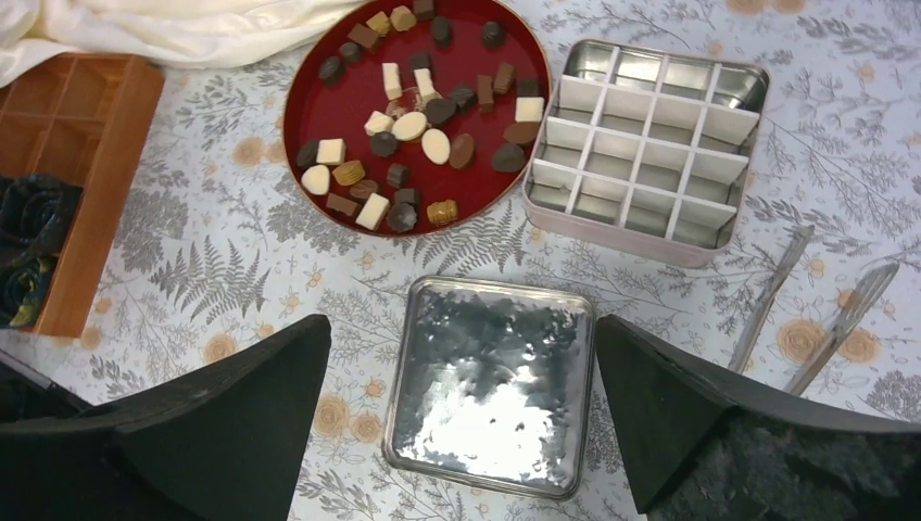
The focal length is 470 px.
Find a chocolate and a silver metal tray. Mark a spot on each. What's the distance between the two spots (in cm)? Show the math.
Chocolate: pixel (462, 145), depth ≈ 48.5 cm
Silver metal tray: pixel (488, 413), depth ≈ 43.6 cm
Difference in the image plane ≈ 26.1 cm
Depth difference = 48.5 - 43.6 = 4.9 cm
Straight-line distance = sqrt(difference in the image plane^2 + depth difference^2) = sqrt(26.1^2 + 4.9^2) = 26.6 cm
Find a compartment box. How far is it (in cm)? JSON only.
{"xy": [78, 105], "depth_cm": 59.2}
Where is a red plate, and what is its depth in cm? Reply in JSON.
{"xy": [327, 111], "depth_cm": 54.6}
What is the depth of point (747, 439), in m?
0.07
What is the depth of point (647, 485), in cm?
10.9
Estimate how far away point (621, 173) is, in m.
0.45
